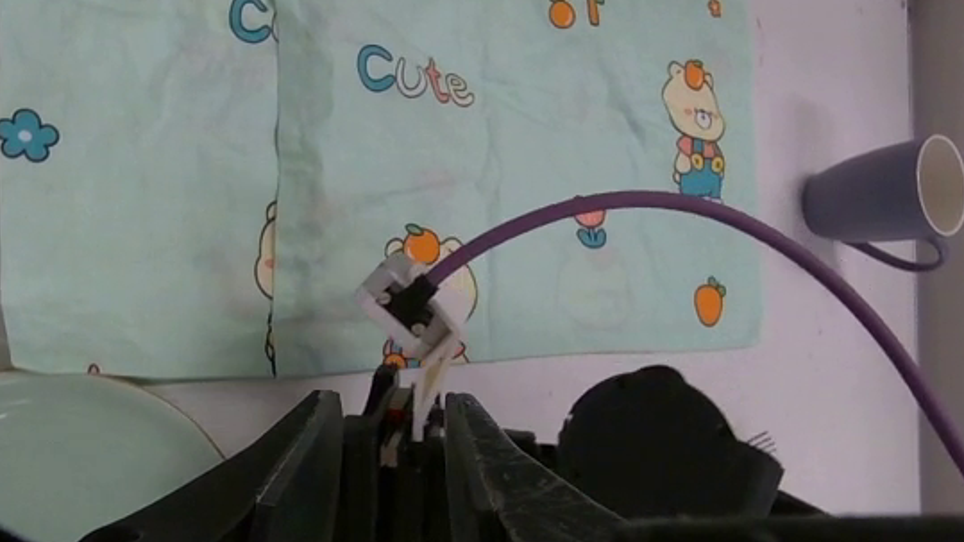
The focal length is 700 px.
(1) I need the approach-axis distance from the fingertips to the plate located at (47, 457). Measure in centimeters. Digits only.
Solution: 7.5
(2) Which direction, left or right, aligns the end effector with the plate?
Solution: left
